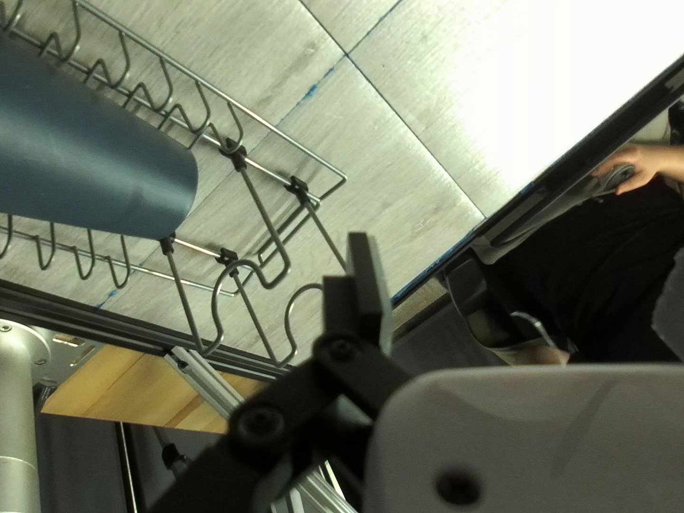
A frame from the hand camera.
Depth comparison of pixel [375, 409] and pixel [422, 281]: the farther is pixel [422, 281].
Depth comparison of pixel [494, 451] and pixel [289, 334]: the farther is pixel [289, 334].
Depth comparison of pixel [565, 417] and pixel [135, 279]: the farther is pixel [135, 279].
